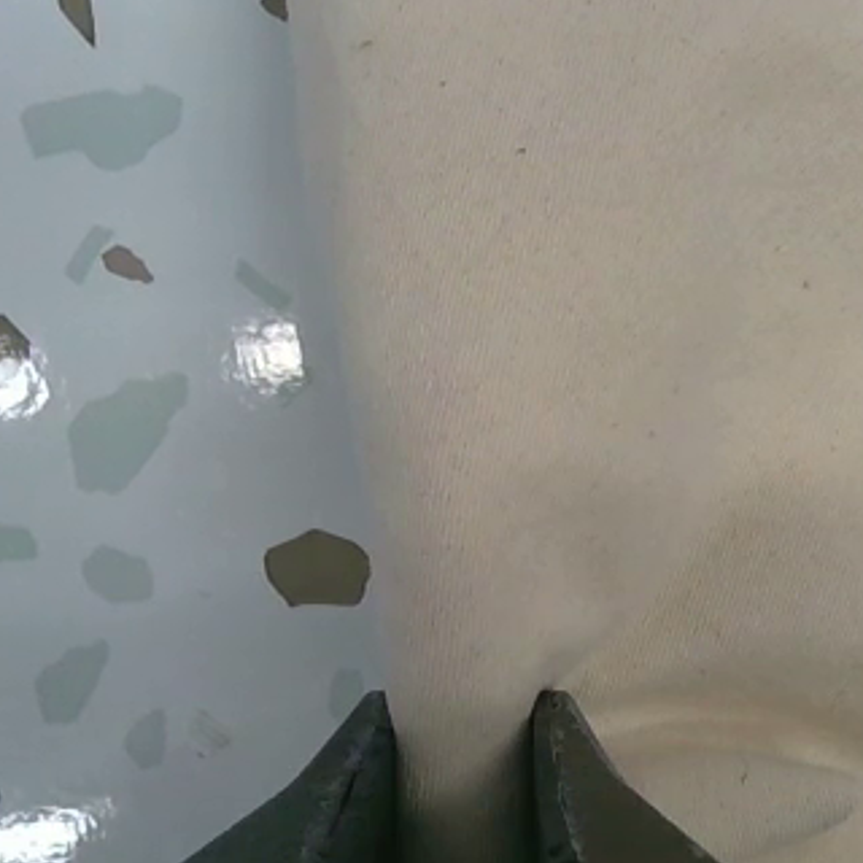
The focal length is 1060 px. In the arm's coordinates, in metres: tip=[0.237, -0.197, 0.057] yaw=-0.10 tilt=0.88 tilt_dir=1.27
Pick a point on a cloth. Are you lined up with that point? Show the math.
Cloth: at (858, 271)
Spot straight below the gripper: (474, 710)
Offset right in the picture: about 0.065 m
Offset up in the picture: about 0.069 m
Picture right, in the arm's axes = (cos(yaw), sin(yaw)) = (cos(-0.10), sin(-0.10)) = (0.995, -0.100)
Picture up, in the arm's axes = (-sin(yaw), cos(yaw)) = (0.100, 0.995)
Move = offset right * picture right + offset up * picture up = 0.065 * (0.995, -0.100) + 0.069 * (0.100, 0.995) = (0.072, 0.062) m
New position = tip + move = (0.237, -0.197) + (0.072, 0.062) = (0.309, -0.135) m
Length of the move = sqrt(0.072^2 + 0.062^2) = 0.095 m
Lined up (within 0.02 m)? 0.095 >= 0.02, so no
